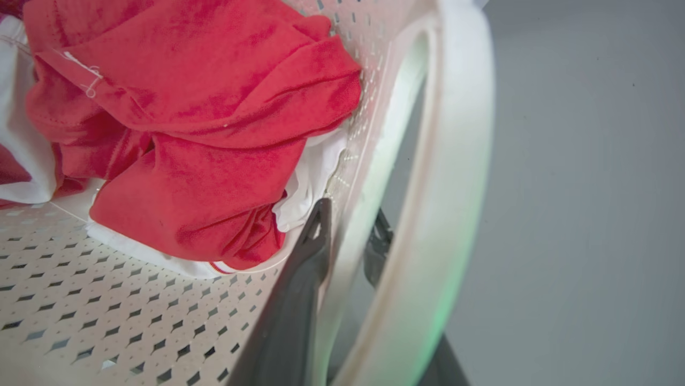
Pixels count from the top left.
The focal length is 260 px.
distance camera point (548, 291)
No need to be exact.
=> Depth: 40 cm.
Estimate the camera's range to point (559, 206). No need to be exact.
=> Maybe 42 cm.
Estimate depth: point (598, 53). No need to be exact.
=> The camera is 44 cm from point (598, 53).
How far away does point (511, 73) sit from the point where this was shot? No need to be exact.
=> 44 cm from the camera.
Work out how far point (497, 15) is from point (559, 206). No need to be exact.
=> Around 34 cm, point to point.
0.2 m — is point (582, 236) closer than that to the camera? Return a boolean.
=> false
